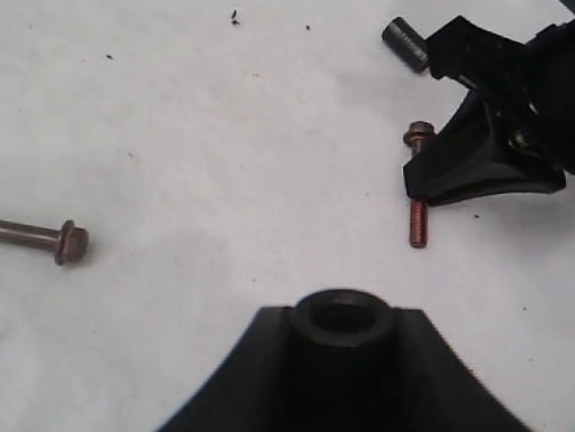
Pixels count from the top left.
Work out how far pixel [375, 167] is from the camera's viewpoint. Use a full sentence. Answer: Seen from the camera, pixel [375, 167] lies at a depth of 0.348 m.
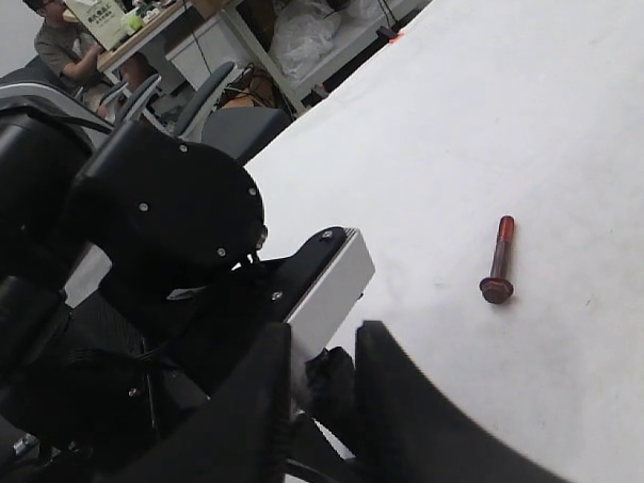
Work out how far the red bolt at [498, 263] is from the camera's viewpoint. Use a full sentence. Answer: Seen from the camera, the red bolt at [498, 263] lies at a depth of 0.347 m.
